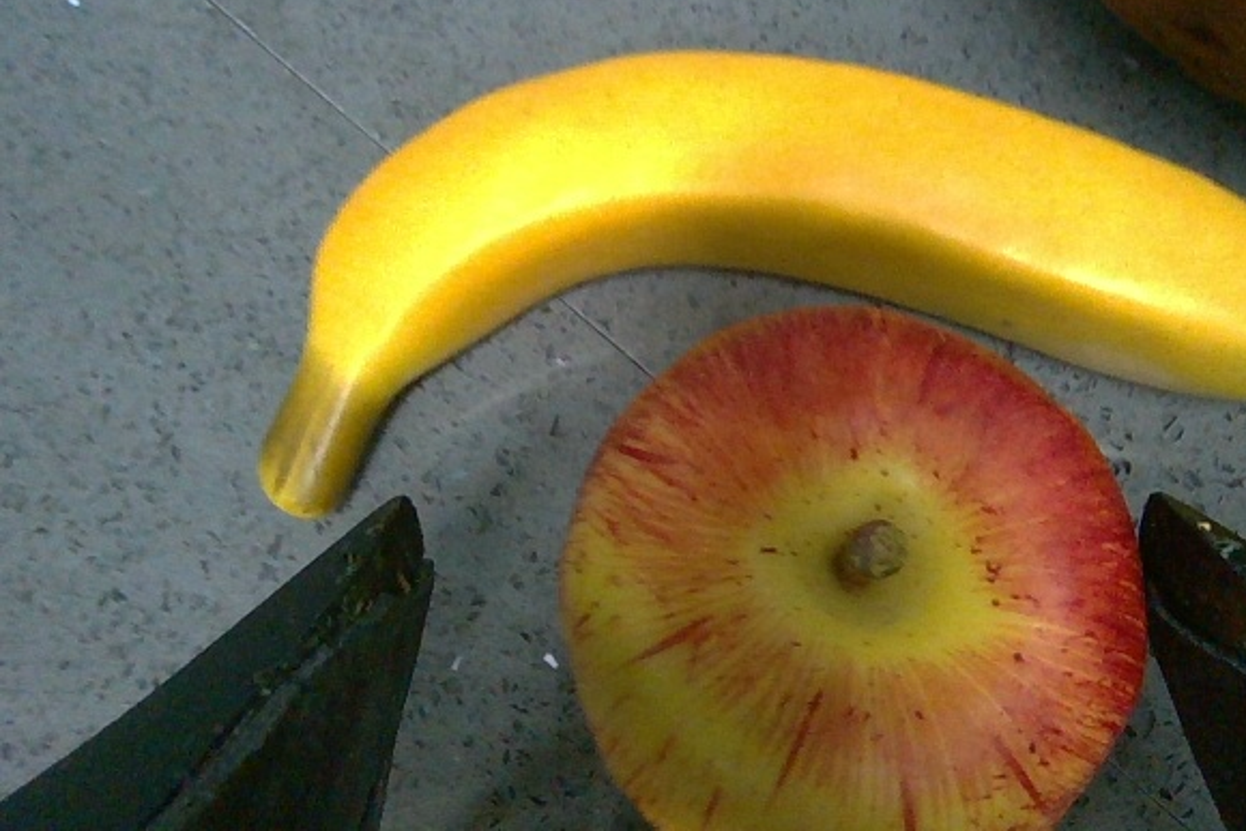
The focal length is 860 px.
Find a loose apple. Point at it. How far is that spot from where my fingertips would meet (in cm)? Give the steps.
Where the fingertips would meet: at (761, 508), depth ≈ 10.2 cm
Loose apple: at (860, 576), depth ≈ 9.0 cm
Ahead = object depth − fingertip depth = 9.0 − 10.2 = -1.2 cm
Right of the fingertips ≈ 0.9 cm
Down from the fingertips ≈ 0.5 cm
Total distance = √(ahead² + right² + down²) = √((-1.2)² + 0.9² + 0.5²) = 1.6 cm
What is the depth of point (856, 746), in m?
0.081
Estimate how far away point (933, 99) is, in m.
0.152
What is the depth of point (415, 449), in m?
0.169
